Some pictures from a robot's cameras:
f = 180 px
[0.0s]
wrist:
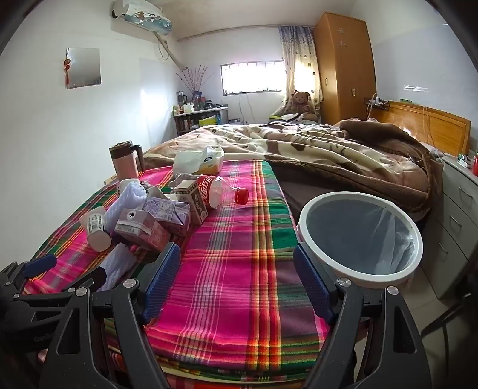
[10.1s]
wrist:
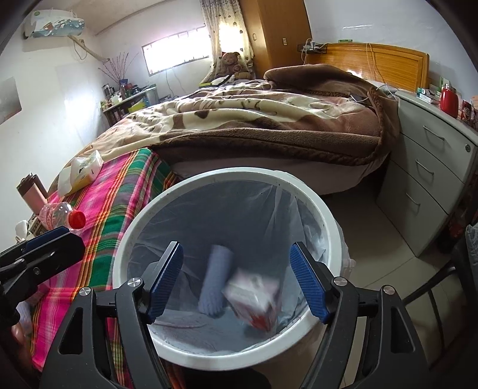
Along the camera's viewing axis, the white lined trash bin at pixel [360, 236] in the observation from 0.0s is 0.337 m out.
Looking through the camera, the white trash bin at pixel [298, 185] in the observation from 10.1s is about 0.205 m away.
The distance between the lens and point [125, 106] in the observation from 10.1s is 2.018 m.
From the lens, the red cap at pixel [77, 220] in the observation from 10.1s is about 0.206 m away.
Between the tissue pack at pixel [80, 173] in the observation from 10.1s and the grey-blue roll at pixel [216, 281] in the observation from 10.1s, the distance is 0.410 m.
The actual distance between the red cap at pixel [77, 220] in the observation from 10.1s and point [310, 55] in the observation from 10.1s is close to 2.096 m.
